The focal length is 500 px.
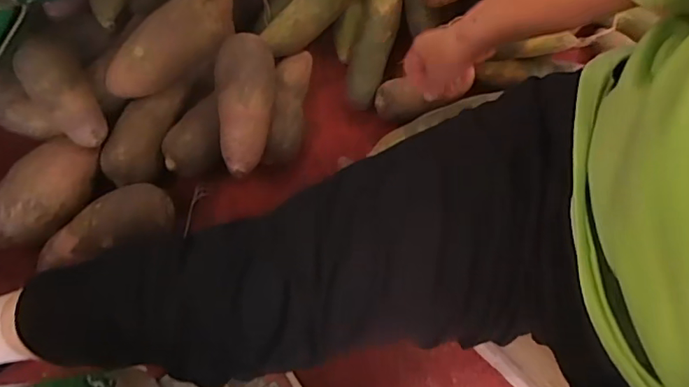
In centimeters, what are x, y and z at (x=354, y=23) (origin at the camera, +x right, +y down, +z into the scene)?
(1.4, -24.1, 70.7)

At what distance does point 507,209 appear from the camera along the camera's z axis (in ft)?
1.21

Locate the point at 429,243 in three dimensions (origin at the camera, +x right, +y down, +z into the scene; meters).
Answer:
(0.062, 0.036, 0.364)

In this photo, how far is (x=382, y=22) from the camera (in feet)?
2.25

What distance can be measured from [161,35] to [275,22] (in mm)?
158

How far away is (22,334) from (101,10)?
0.43 m

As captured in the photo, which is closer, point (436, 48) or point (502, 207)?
point (502, 207)

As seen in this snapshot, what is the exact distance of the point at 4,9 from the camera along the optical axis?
56.6 centimetres

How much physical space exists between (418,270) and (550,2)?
0.25 m

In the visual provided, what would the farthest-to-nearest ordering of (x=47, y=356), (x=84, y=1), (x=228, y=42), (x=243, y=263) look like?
(x=84, y=1)
(x=228, y=42)
(x=47, y=356)
(x=243, y=263)

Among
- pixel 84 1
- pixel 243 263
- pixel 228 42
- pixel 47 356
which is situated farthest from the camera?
pixel 84 1

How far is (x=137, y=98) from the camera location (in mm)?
653

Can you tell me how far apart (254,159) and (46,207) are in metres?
0.25

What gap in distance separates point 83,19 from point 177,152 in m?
0.27

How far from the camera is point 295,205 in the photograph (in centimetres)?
37.7

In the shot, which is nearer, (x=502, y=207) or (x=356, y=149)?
(x=502, y=207)

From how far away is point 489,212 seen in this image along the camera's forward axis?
37.2 cm

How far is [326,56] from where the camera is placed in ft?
2.40

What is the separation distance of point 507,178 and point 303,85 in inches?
15.27

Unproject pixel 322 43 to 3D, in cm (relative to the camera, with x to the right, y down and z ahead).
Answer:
(-3.1, -21.7, 72.1)

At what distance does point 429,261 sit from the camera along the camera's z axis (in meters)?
0.36

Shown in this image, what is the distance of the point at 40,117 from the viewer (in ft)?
2.11

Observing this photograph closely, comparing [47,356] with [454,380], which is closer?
[47,356]
